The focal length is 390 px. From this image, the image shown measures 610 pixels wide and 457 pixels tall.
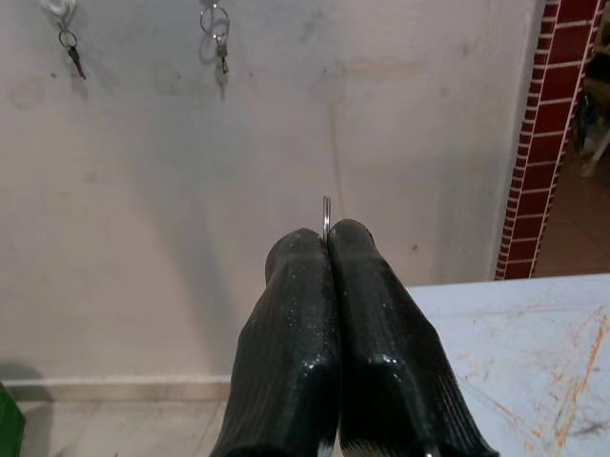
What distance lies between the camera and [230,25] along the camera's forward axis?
1.894ft

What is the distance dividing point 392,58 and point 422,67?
4.9 centimetres

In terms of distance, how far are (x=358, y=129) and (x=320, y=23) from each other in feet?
0.568

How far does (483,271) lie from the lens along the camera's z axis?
770mm

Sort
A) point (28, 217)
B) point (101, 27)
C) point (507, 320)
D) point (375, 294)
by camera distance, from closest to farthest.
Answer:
1. point (375, 294)
2. point (507, 320)
3. point (101, 27)
4. point (28, 217)

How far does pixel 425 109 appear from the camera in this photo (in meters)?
0.619

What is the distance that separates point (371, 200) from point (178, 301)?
499 mm

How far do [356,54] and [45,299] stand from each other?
2.922 ft

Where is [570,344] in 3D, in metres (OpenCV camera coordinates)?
(0.172, 0.078, 0.249)

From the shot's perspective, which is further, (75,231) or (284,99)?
(75,231)

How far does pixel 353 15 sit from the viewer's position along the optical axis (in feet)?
1.828

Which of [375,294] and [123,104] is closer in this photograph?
[375,294]

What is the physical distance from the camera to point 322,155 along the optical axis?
67.9 cm

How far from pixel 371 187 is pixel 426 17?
10.97 inches

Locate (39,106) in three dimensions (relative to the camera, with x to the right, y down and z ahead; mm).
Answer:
(-464, -205, 678)

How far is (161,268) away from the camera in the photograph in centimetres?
85.1

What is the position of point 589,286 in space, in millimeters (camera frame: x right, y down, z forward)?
(213, 47, 288)

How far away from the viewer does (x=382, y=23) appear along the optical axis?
0.560 meters

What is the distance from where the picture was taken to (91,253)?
33.52 inches

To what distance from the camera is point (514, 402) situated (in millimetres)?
223

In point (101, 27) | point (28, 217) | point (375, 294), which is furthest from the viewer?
point (28, 217)

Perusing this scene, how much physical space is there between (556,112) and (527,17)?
14.3 centimetres

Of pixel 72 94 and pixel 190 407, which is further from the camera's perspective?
pixel 190 407
